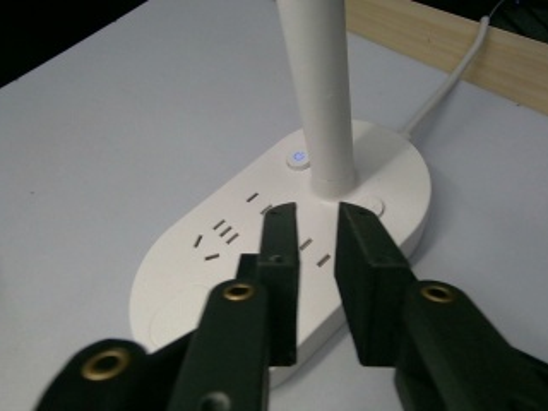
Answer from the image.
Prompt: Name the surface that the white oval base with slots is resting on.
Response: a light grey tabletop

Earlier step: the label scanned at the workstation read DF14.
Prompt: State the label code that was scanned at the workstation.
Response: DF14

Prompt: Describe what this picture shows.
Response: A dark two-jawed gripper is positioned over a white oval base with outlet-like slots, a lit power button and an upright white post, on a light grey table with a white cable running off behind it.

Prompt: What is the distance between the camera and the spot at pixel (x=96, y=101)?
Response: 350 millimetres

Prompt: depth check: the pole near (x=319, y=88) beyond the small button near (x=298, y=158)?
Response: no

